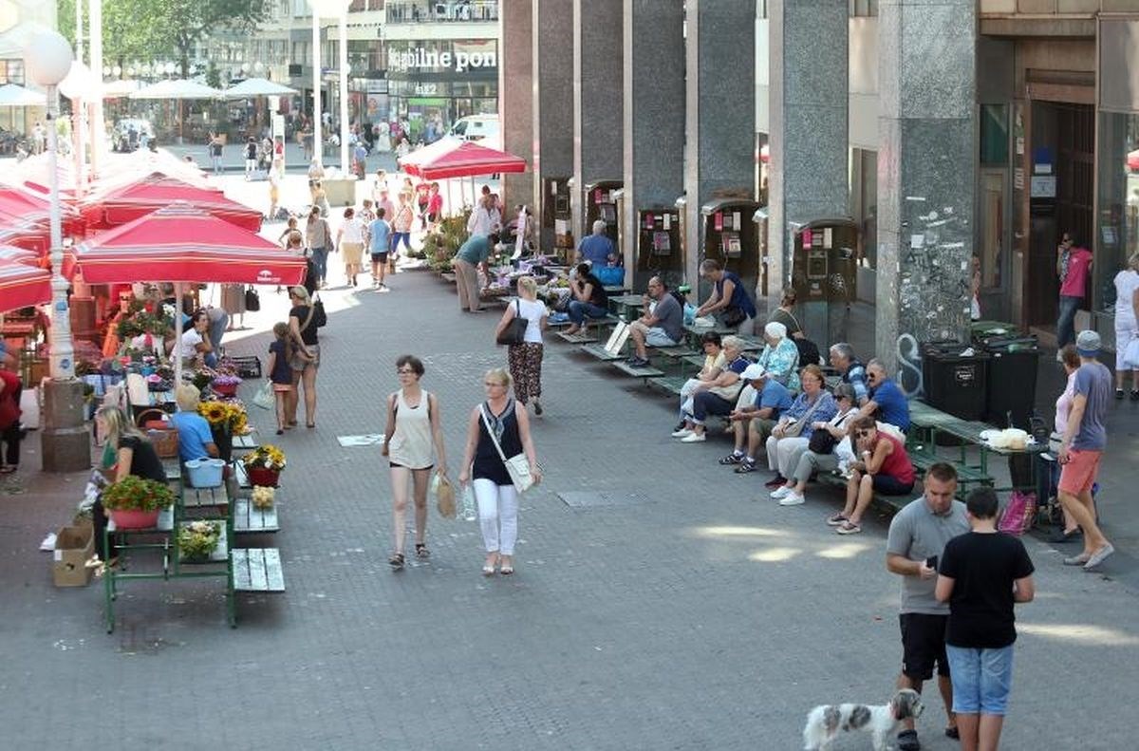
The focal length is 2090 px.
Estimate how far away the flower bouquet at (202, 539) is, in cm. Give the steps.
Edge pixels: (177, 538), (221, 538)
Real size ≈ 29.4 cm
Size in pixels = 221 − 177 = 44 px
Depth = focal length × real size ÷ size in pixels = 2090 × 29.4 ÷ 44 = 1396.5 cm
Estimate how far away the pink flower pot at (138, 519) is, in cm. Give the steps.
Edge pixels: (110, 519), (158, 519)
Real size ≈ 33.4 cm
Size in pixels = 158 − 110 = 48 px
Depth = focal length × real size ÷ size in pixels = 2090 × 33.4 ÷ 48 = 1454.3 cm
